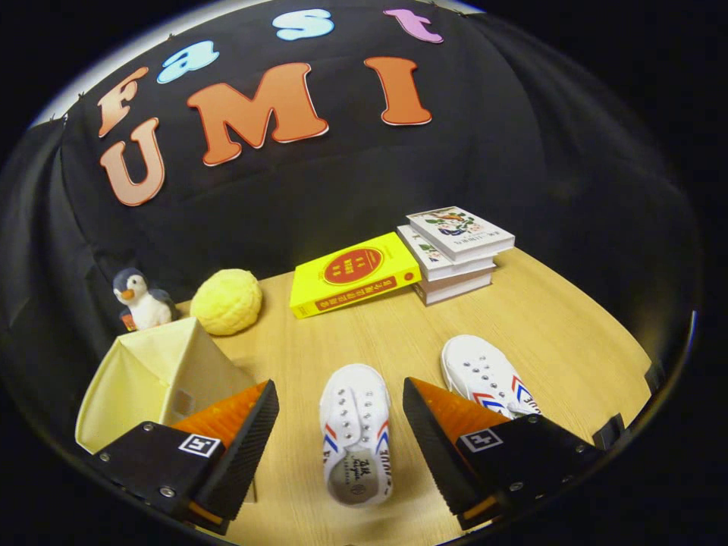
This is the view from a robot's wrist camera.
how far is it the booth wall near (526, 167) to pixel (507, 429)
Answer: Around 96.8 centimeters
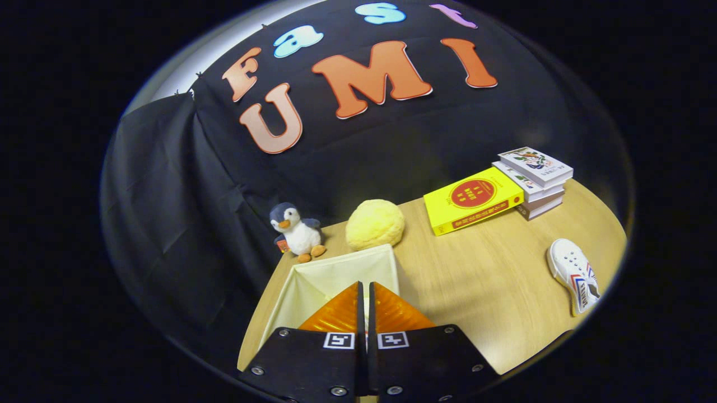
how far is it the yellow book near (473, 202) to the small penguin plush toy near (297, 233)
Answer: Around 52.8 centimeters
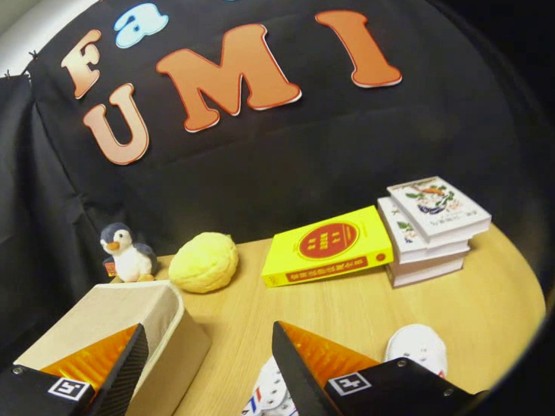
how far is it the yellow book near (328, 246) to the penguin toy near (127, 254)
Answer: Around 53.3 centimeters
